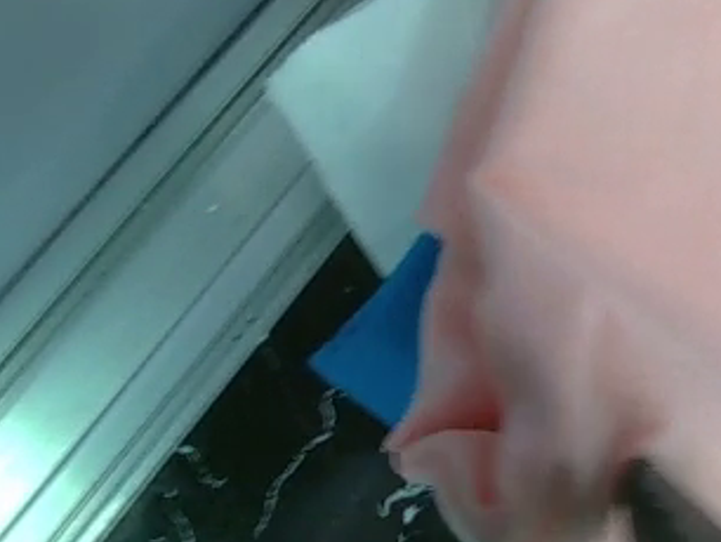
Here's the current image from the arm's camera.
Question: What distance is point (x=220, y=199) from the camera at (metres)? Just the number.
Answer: 0.241

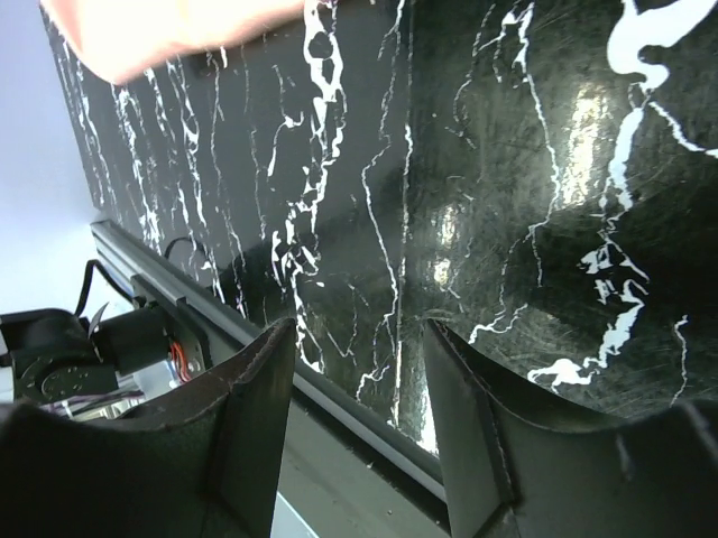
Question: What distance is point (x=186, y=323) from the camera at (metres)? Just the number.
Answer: 0.423

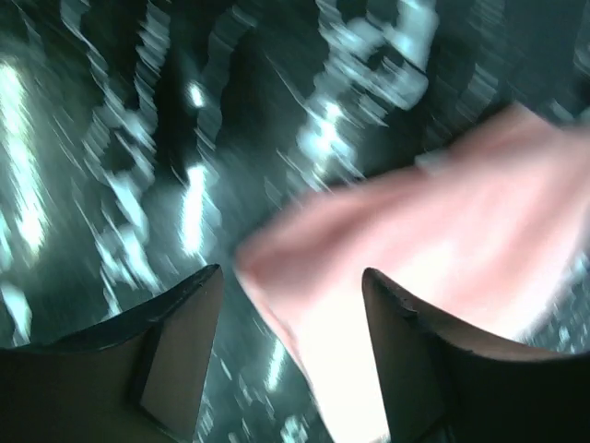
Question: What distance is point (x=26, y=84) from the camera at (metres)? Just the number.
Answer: 0.139

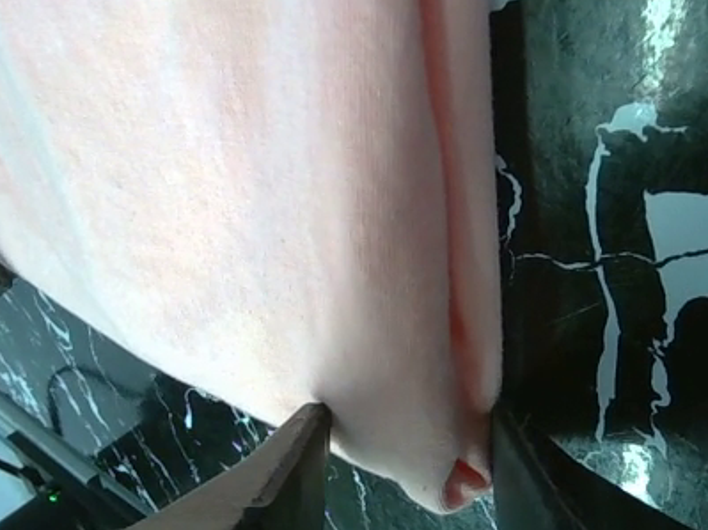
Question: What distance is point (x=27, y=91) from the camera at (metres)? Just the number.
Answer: 0.174

